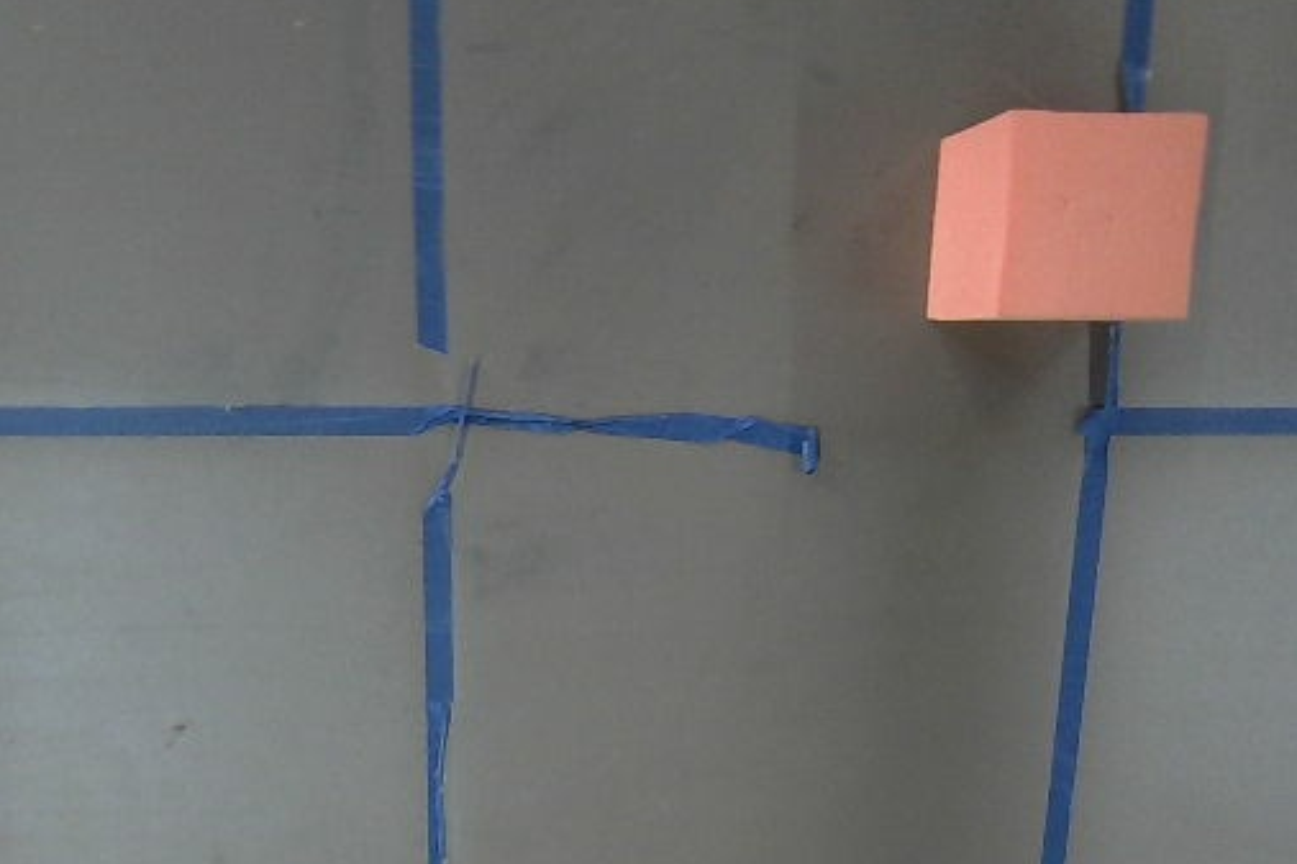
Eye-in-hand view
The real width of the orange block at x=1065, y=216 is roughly 8.0 centimeters.
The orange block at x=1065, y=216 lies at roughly 35.0 centimeters from the camera.
